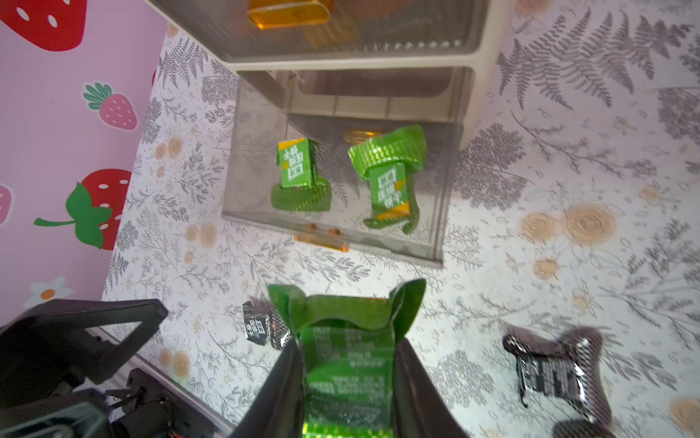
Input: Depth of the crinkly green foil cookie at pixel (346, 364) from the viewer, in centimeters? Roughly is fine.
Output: about 8cm
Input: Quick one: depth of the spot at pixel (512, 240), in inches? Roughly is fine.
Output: about 10in
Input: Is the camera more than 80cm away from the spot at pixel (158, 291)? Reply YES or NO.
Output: NO
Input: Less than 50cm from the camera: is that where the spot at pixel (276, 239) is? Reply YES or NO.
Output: YES
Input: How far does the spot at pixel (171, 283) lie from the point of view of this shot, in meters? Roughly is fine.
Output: about 0.43m
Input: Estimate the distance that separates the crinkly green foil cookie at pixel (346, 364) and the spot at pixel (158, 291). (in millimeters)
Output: about 506mm
